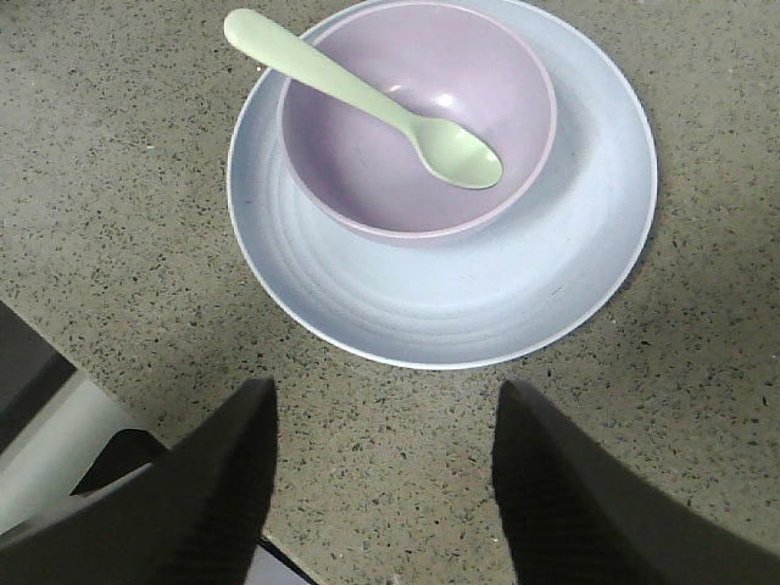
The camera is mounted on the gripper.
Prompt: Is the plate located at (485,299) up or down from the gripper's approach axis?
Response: Down.

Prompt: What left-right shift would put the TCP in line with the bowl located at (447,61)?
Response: Right by 3 cm.

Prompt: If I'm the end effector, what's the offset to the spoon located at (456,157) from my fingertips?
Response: Right by 4 cm, up by 1 cm and forward by 22 cm.

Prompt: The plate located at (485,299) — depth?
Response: 31 cm.

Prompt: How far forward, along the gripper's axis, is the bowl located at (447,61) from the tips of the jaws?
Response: 25 cm.

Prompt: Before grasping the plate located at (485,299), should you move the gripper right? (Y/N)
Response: Y.

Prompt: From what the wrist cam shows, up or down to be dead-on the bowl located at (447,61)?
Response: Up.

